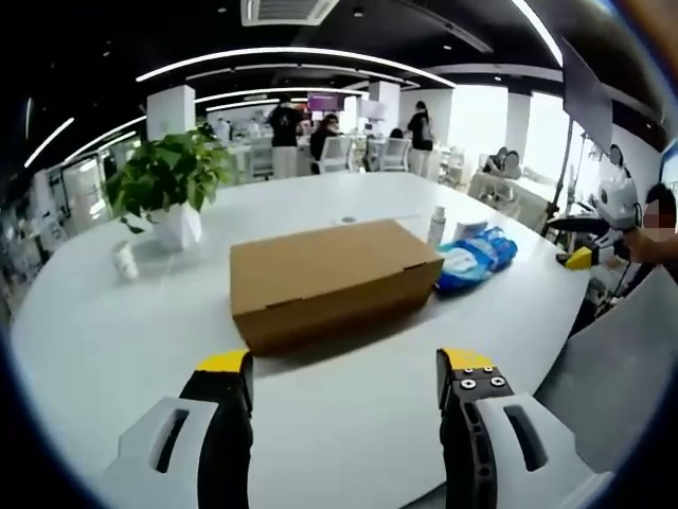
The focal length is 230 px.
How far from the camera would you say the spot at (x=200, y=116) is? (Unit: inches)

It's 178.2 in away.

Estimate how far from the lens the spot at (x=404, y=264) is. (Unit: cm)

Depth: 29.7 cm.

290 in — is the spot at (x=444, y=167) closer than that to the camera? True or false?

true

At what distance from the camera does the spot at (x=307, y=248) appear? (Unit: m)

Roughly 0.325 m.

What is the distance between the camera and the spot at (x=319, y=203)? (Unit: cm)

The camera is 75.2 cm from the spot at (x=319, y=203).

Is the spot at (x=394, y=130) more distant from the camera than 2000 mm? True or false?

true

